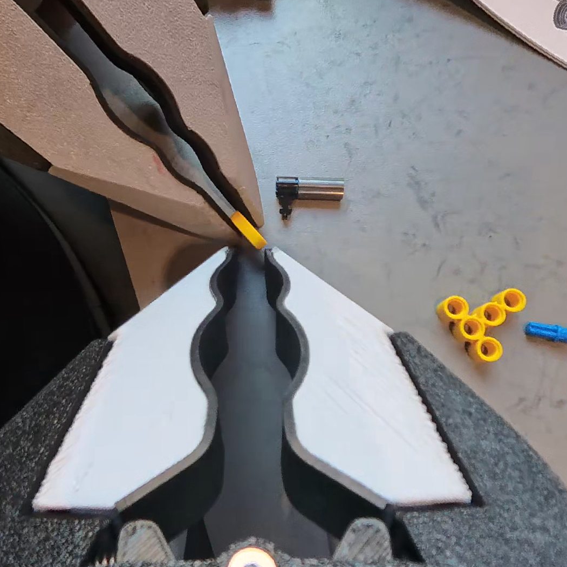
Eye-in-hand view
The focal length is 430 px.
- distance camera to point (111, 205): 16.1 centimeters
- shallower of point (61, 422) and point (214, 352): Point (61, 422)
- closer: point (454, 397) or point (354, 163): Point (454, 397)
- distance from camera to point (301, 486): 7.3 centimeters
- depth to point (115, 151): 11.9 centimeters
